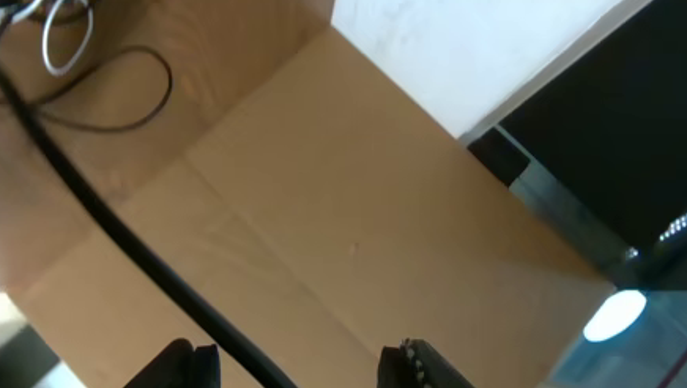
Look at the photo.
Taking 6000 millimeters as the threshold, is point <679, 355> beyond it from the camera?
No.
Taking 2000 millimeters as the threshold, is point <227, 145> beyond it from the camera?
No.
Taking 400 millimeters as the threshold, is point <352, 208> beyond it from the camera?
Yes.
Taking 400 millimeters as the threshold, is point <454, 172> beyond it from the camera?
Yes.
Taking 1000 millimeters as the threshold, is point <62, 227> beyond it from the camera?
No.
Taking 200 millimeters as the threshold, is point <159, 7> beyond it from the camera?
Yes.
